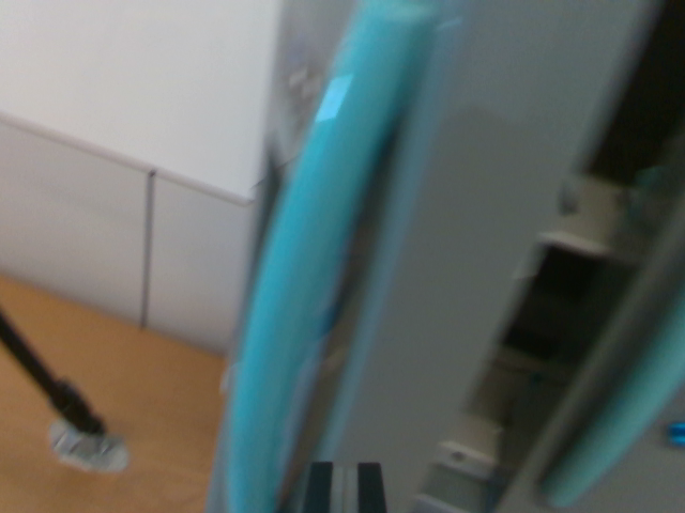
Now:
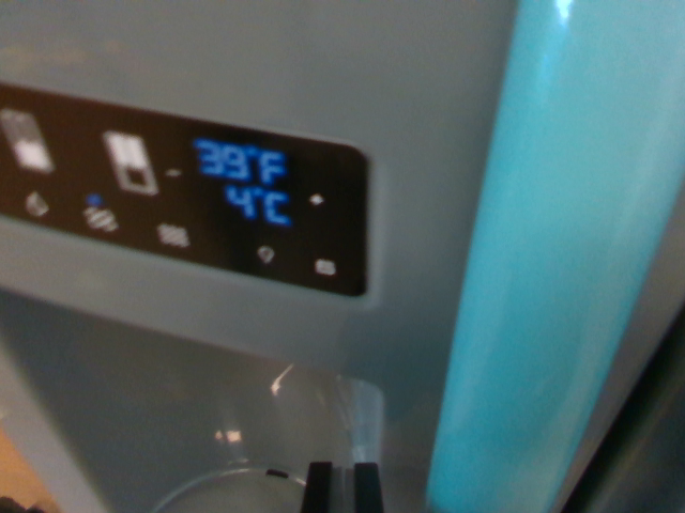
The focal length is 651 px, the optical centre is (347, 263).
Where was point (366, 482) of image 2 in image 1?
on the gripper
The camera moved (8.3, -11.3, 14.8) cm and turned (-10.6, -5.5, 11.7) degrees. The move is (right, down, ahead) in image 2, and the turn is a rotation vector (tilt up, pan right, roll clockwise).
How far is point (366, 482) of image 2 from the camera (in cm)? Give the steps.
Match in image 1: it moves with the camera, so can't triangulate
Estimated depth ≈ 13.3 cm
